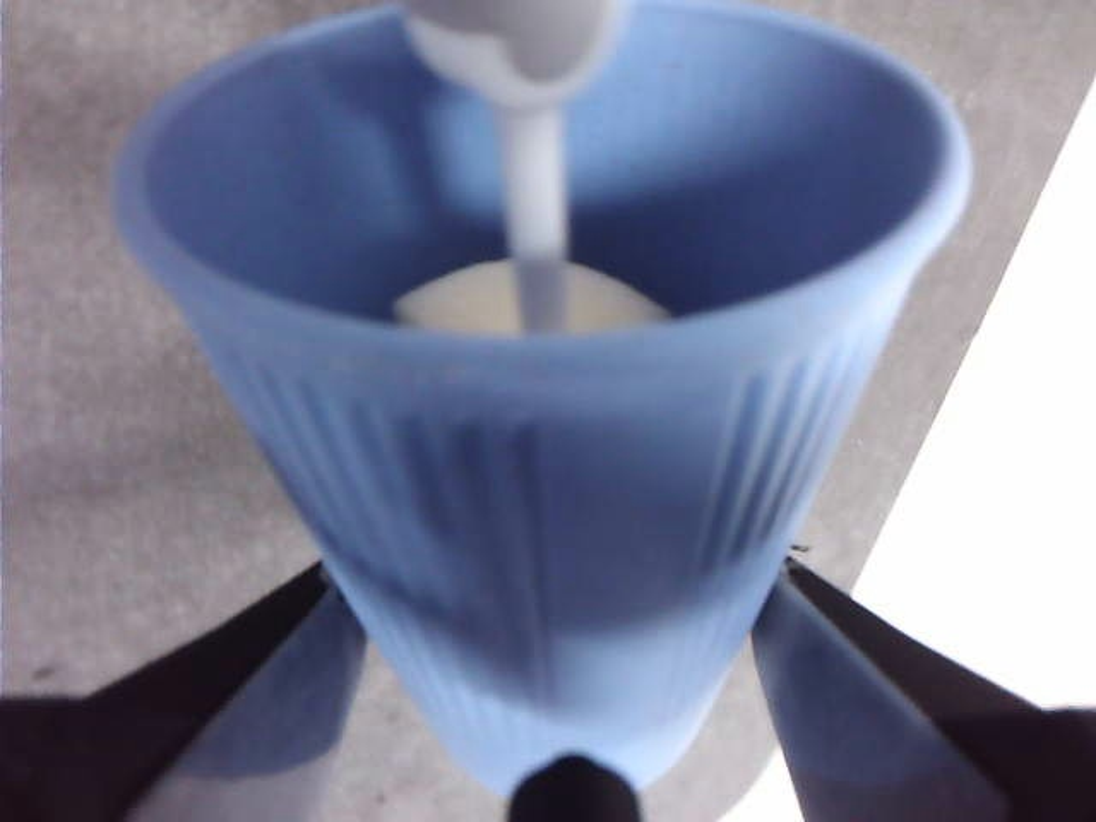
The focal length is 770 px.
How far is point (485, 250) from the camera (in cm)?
12.5
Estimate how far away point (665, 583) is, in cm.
7.9
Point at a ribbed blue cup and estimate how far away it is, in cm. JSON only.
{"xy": [553, 521], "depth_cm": 6.8}
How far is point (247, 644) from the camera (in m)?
0.091
